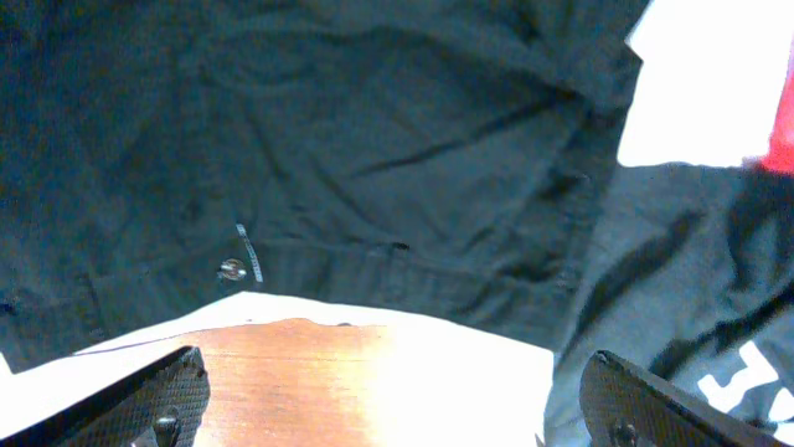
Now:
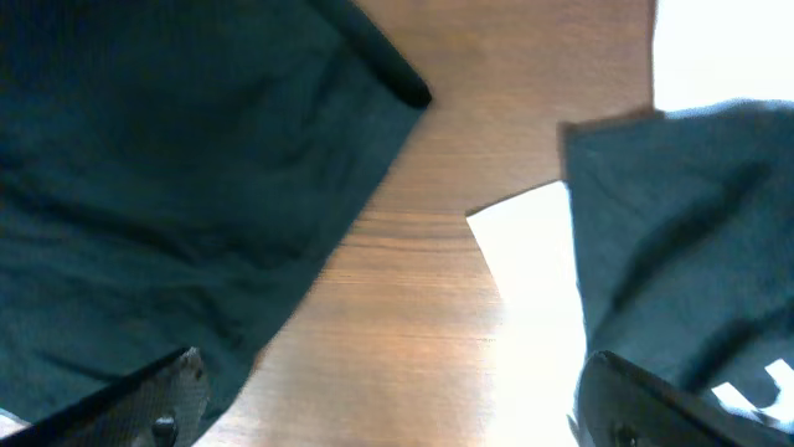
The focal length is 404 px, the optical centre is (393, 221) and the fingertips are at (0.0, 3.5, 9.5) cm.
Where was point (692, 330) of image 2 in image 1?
[642, 350]
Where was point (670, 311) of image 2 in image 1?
[626, 333]
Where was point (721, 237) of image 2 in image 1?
[667, 271]
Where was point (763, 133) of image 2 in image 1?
[695, 190]
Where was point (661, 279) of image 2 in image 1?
[620, 306]
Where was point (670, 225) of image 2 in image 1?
[628, 259]
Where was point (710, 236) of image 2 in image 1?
[659, 270]
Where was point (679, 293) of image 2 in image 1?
[633, 318]
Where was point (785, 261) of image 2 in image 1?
[714, 292]
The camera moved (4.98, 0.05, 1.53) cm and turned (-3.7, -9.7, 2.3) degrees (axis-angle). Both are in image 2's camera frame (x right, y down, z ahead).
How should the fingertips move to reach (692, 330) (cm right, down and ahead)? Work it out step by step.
Match in image 1: (642, 350)
Lens distortion: small
With the camera's turn undone = (642, 350) rotated by (3.7, 9.7, -2.3) degrees = (748, 324)
Parallax in x = 748 - 692 = 56 px
Pixels from centre = 748 - 393 = 355 px
Depth = (focal length * move right - pixels from centre * move ahead) / parallax = (404 * 4.98 - 355 * 1.53) / 56 = (2011.92 - 543.15) / 56 = 1468.77 / 56 = 26.2 cm
Right of the camera ~ 19.7 cm
Down from the camera ~ 7.2 cm
Offset = (right, down, depth) - fingertips = (19.7, 7.2, 26.2) - (0.0, 3.5, 9.5) = (19.7, 3.7, 16.7) cm
If I closed now, would that point be between the fingertips? no
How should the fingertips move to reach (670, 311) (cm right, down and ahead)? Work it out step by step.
Match in image 1: (626, 333)
Lens distortion: small
With the camera's turn undone = (626, 333) rotated by (3.7, 9.7, -2.3) degrees = (728, 306)
Parallax in x = 728 - 670 = 58 px
Pixels from centre = 728 - 393 = 335 px
Depth = (focal length * move right - pixels from centre * move ahead) / parallax = (404 * 4.98 - 335 * 1.53) / 58 = (2011.92 - 512.55) / 58 = 1499.37 / 58 = 25.9 cm
Right of the camera ~ 18.0 cm
Down from the camera ~ 5.8 cm
Offset = (right, down, depth) - fingertips = (18.0, 5.8, 25.9) - (0.0, 3.5, 9.5) = (18.0, 2.3, 16.4) cm
If I closed now, would that point be between the fingertips? no
